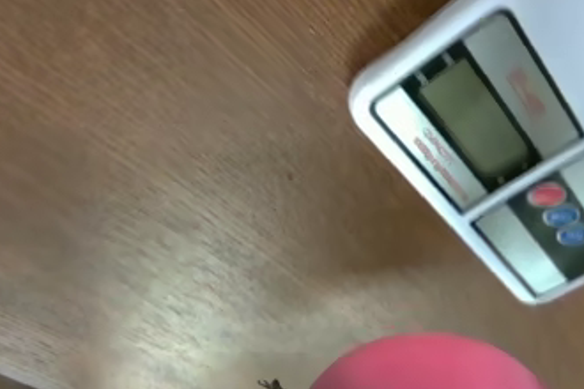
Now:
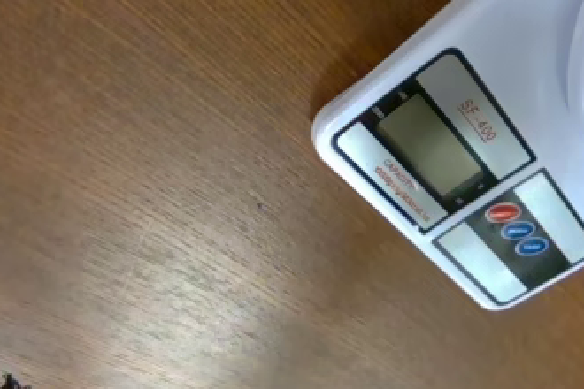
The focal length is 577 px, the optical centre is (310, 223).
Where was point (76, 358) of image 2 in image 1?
[95, 329]
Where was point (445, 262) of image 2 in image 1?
[482, 247]
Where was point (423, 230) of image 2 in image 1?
[461, 211]
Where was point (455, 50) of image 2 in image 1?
[507, 11]
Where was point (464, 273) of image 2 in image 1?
[502, 260]
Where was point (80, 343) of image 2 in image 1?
[99, 314]
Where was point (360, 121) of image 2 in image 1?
[400, 85]
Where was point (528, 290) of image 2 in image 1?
[567, 283]
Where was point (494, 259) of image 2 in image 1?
[534, 246]
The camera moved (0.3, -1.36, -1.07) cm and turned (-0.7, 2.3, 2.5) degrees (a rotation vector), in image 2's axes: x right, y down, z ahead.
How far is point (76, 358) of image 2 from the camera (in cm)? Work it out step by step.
Match in image 1: (95, 329)
Lens distortion: small
Corrected for the turn = (95, 329) rotated by (0.7, -2.3, -2.5) degrees = (74, 333)
Parallax in y = 333 - 358 = -25 px
Pixels from centre = 333 - 223 = 110 px
Depth = (focal length * move down - pixels from centre * move ahead) / parallax = (577 * (-1.36) - 110 * (-1.07)) / (-25) = (-784.72 - (-117.7)) / (-25) = -667.02 / (-25) = 26.7 cm
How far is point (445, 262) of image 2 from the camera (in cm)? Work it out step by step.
Match in image 1: (482, 247)
Lens distortion: small
Corrected for the turn = (482, 247) rotated by (0.7, -2.3, -2.5) degrees = (458, 233)
Parallax in y = 233 - 262 = -29 px
Pixels from centre = 233 - 223 = 10 px
Depth = (focal length * move down - pixels from centre * move ahead) / parallax = (577 * (-1.36) - 10 * (-1.07)) / (-29) = (-784.72 - (-10.7)) / (-29) = -774.02 / (-29) = 26.7 cm
